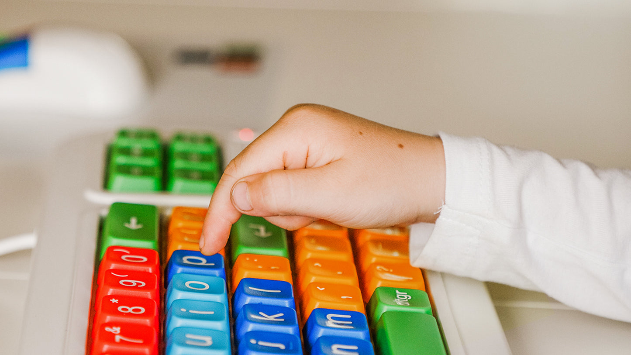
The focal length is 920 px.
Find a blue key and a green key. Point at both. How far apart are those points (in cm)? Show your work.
Blue key: pixel (336, 325), depth ≈ 29.1 cm
Green key: pixel (397, 302), depth ≈ 30.5 cm
Difference across the image ≈ 2.1 cm
Depth difference = 30.5 − 29.1 = 1.4 cm
Straight-line distance = √(difference across the image² + depth difference²) = √(2.1² + 1.4²) = 2.5 cm
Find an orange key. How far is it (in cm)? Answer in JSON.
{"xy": [391, 277], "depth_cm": 31.6}
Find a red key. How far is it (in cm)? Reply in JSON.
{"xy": [126, 311], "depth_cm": 28.2}
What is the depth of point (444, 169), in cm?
33.9
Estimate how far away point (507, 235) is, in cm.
33.4
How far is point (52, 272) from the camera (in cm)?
30.0
